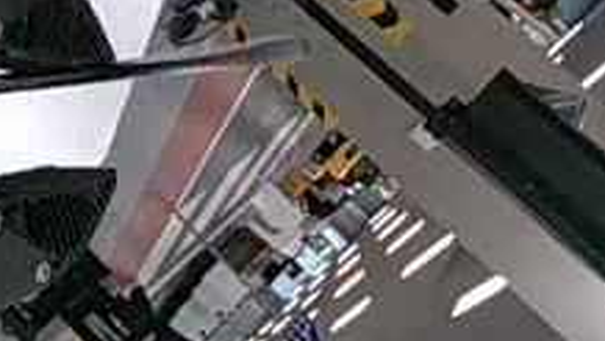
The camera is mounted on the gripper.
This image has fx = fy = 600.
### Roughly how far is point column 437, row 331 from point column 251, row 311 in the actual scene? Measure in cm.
479.9 centimeters

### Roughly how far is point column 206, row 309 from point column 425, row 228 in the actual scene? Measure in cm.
362.1 centimeters

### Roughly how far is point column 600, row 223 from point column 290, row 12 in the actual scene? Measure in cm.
166.1 centimeters

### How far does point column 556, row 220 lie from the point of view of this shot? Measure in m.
1.808 meters

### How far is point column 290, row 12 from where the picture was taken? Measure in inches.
111.2 inches

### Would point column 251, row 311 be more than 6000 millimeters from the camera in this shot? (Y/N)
Y

